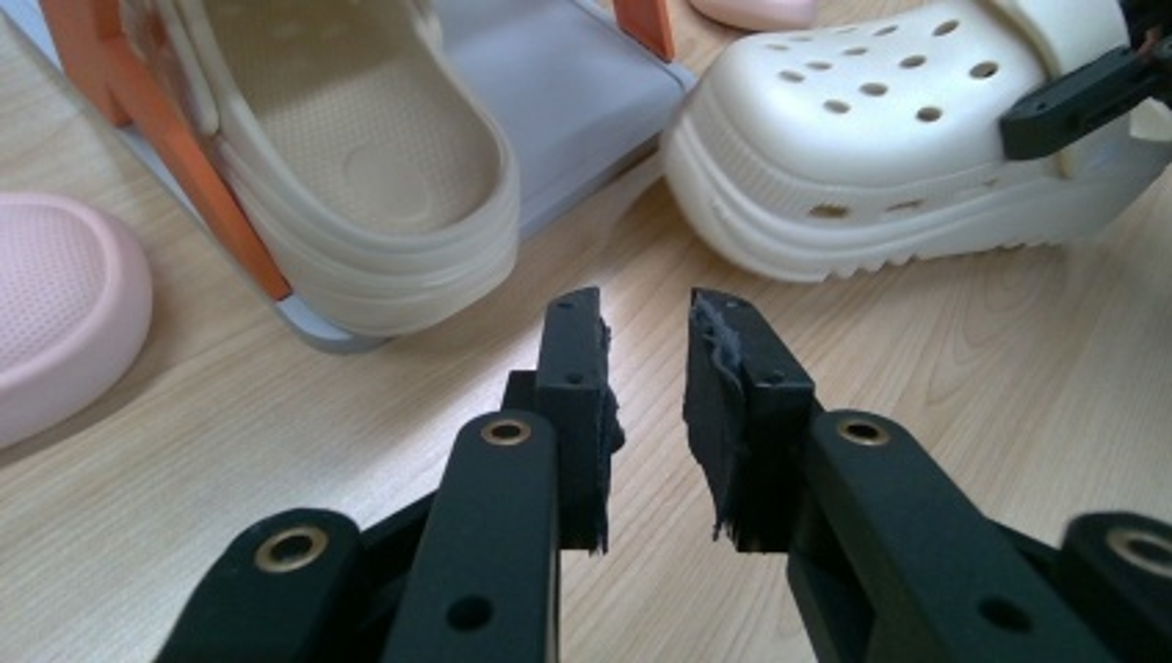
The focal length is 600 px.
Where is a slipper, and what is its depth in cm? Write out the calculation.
Pixel: (363, 158)
Opposite edges: (236, 192), (445, 56)
Size in the image = √((445 - 236)² + (192 - 56)²) = 249 px
Physical size ≈ 8.4 cm
Depth = focal length × physical size / size in the image = 600 × 8.4 / 249 = 20.2 cm
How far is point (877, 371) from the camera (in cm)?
27.0
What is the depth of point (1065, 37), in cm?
20.2
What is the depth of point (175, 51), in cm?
17.6
